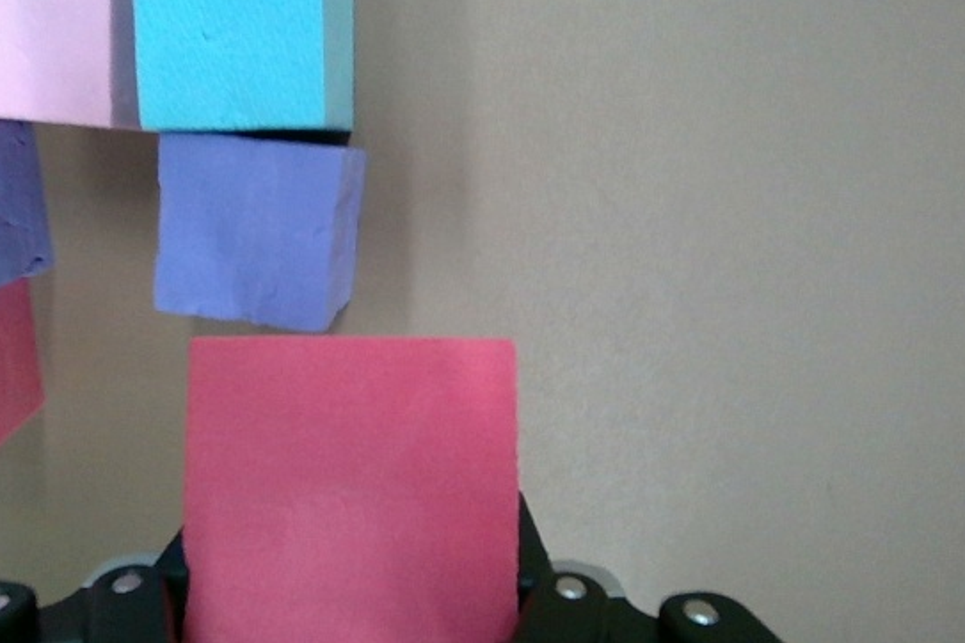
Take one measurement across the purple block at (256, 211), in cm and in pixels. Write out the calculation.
Real span ≈ 6.0 cm
Edges: (246, 322), (263, 138)
Apparent span = √((263 - 246)² + (322 - 138)²) = 185 px
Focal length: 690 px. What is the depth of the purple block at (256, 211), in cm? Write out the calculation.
Distance from the camera = focal length × real span / apparent span = 690 × 6.0 / 185 = 22.4 cm
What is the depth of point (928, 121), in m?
0.255
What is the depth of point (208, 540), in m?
0.118
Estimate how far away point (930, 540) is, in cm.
28.7
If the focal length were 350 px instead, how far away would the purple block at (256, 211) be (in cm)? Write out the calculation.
Distance from the camera = focal length × real span / apparent span = 350 × 6.0 / 185 = 11.4 cm
